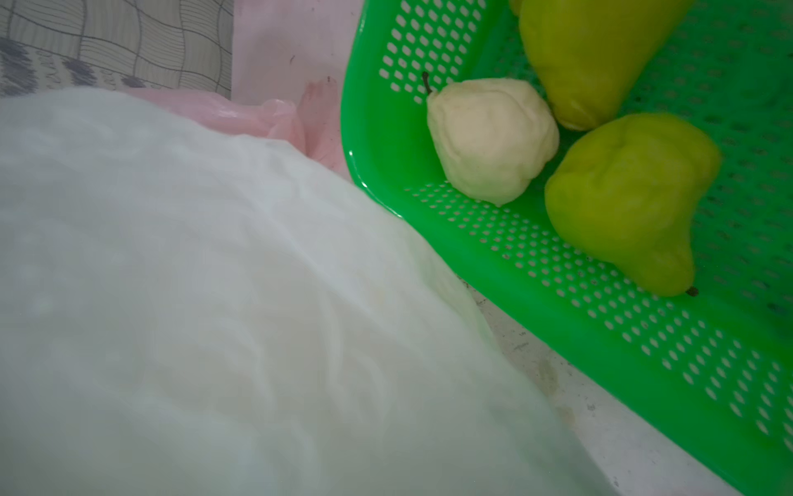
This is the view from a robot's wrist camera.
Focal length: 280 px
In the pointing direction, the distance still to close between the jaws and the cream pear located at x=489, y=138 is 10.3 cm.
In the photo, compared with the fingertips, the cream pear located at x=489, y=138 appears higher.
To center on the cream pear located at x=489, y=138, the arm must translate right.
